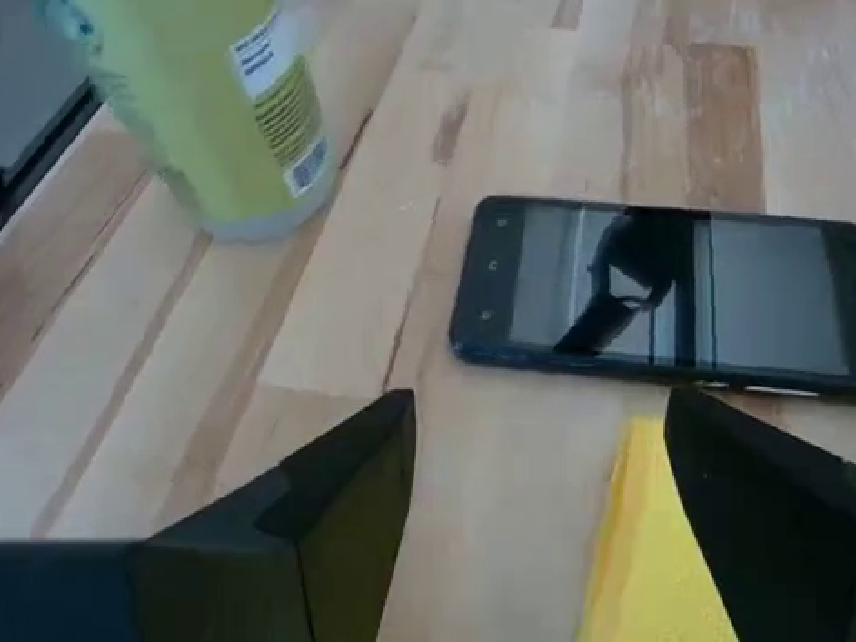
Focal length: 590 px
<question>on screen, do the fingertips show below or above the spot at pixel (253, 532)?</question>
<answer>Above.</answer>
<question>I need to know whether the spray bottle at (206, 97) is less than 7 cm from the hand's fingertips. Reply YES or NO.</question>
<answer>NO.</answer>
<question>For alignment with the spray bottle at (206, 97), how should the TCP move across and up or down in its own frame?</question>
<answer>10.6 cm left and 5.5 cm up.</answer>
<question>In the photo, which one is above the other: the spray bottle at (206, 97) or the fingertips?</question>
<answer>The spray bottle at (206, 97).</answer>
